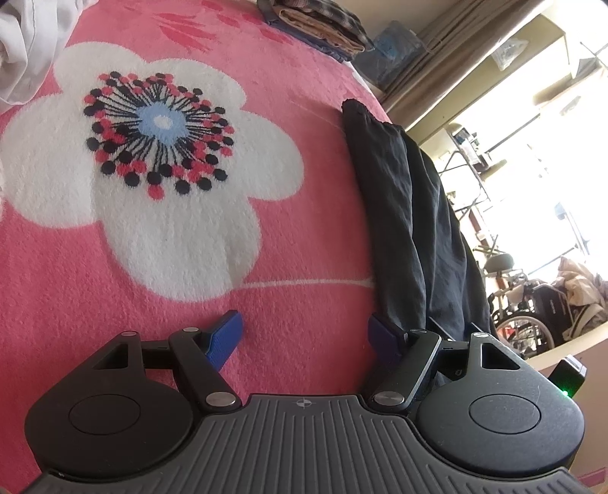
[request] Tell me how far into the scene the spot at column 163, row 42 sits, measured from the camera. (Unit: m) Just the number.
[reply] 0.215
[request] Tell me how far into the scene the spot at column 332, row 202 sits, measured from the camera. (Unit: m) Just the number.
[reply] 0.248
[request] Tell me how far into the scene the spot at column 307, row 245 sits, measured from the camera. (Unit: m) Just the number.
[reply] 0.207
[request] Tell me how far into the scene the spot at column 206, row 47 sits, measured from the camera. (Unit: m) Just the number.
[reply] 0.257
